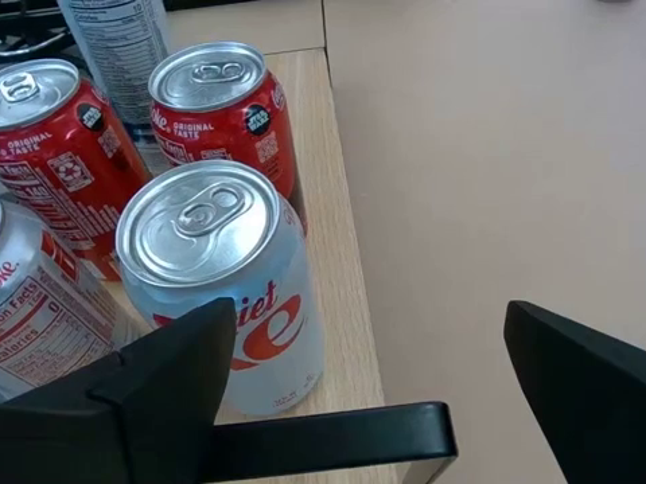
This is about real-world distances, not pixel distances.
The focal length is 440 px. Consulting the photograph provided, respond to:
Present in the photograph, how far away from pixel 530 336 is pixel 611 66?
46.0cm

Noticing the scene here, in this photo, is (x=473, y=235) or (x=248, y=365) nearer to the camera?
(x=248, y=365)

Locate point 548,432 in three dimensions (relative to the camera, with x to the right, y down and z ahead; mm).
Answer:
(47, 40, 89)

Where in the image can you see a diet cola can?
[226,291]

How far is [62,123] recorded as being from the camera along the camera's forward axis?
20.7 centimetres

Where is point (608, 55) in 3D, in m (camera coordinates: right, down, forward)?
(0.295, -0.192, 0.443)

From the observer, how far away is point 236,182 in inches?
5.89

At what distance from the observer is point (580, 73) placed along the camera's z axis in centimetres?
42.6

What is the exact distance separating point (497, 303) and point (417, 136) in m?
0.169

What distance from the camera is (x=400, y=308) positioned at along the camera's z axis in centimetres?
29.6

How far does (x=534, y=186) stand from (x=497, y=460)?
210 millimetres

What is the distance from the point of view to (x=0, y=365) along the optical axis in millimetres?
171

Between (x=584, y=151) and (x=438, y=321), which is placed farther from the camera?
(x=584, y=151)

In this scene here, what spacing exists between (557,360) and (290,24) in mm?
522

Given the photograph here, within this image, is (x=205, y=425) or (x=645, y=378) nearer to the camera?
(x=645, y=378)

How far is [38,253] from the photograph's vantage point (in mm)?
172

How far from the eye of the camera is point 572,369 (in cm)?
8.1

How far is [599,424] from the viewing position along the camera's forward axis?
0.074 meters
